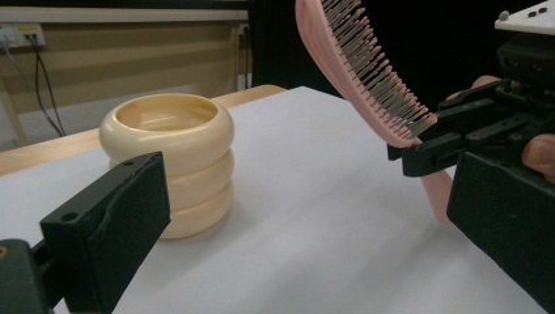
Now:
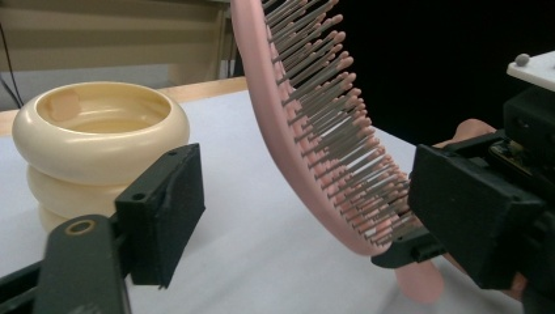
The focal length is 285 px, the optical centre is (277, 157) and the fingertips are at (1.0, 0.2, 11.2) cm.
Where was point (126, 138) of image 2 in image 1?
[182, 134]
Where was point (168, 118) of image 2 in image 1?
[215, 118]
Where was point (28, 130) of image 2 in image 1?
[110, 135]
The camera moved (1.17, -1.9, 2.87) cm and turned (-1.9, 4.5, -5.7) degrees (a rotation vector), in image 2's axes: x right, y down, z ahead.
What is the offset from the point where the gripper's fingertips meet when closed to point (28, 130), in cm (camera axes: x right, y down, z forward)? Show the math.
Same point in image 1: (110, 135)
Lens distortion: small
With the camera's turn undone = (110, 135) rotated by (1.9, -4.5, 5.7) degrees = (81, 106)
Shift in x = 81 - 28 = 53 px
Pixels from centre = 81 - 277 = -196 px
Depth = (focal length * move right - pixels from centre * move ahead) / shift = (285 * 1.17 - (-196) * 2.87) / 53 = (333.45 - (-562.52)) / 53 = 895.97 / 53 = 16.9 cm
Right of the camera ≈ -15.0 cm
Down from the camera ≈ -1.6 cm
From the fingertips = (right, down, depth) - fingertips = (-15.0, -1.6, 16.9) - (1.0, 0.2, 11.2) = (-16.0, -1.8, 5.7) cm
Between the fingers? no
